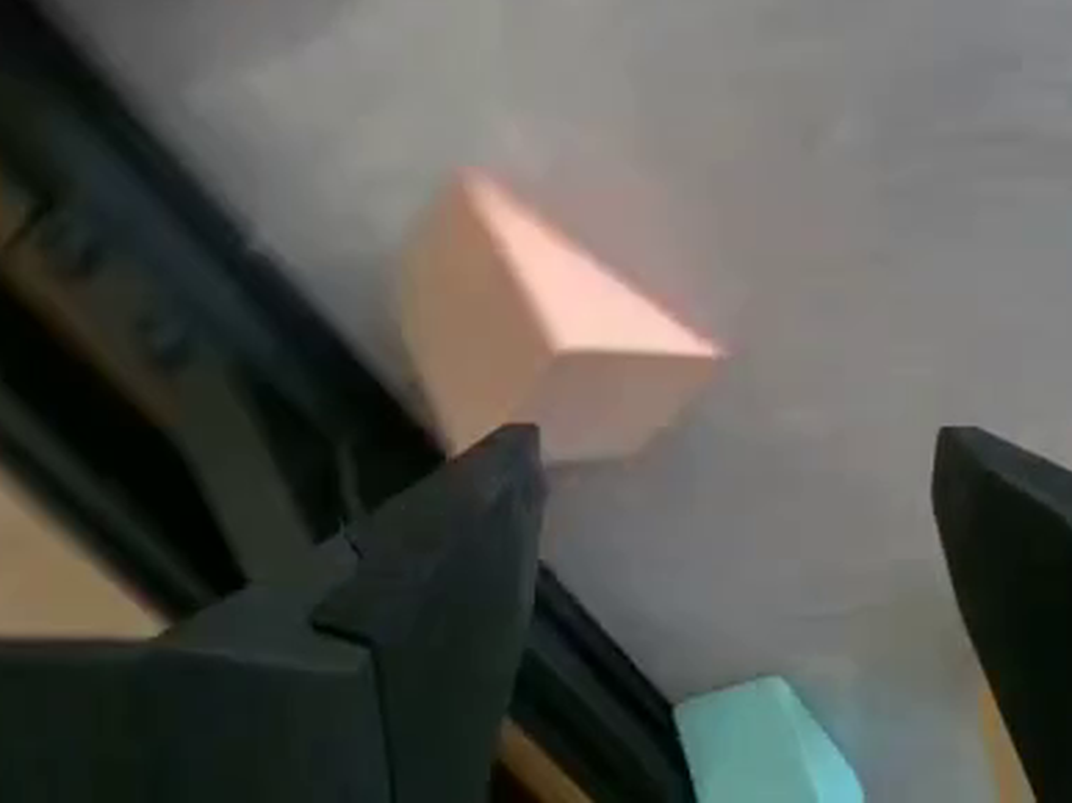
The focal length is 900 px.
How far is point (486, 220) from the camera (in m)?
0.149
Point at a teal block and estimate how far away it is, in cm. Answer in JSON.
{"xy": [763, 751], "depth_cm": 19.0}
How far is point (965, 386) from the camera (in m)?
0.162
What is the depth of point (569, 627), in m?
0.191
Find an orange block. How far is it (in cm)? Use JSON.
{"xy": [547, 347], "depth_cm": 13.5}
